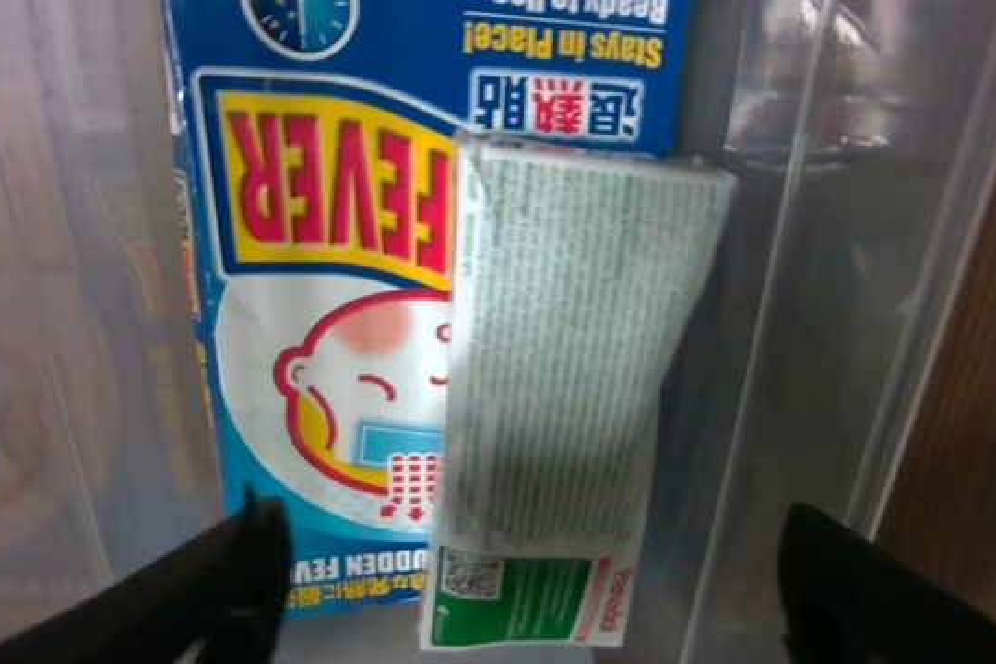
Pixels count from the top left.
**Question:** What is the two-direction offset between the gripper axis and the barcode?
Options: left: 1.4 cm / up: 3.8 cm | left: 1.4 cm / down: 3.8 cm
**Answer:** left: 1.4 cm / down: 3.8 cm

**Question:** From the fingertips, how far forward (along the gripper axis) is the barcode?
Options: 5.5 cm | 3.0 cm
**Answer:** 3.0 cm

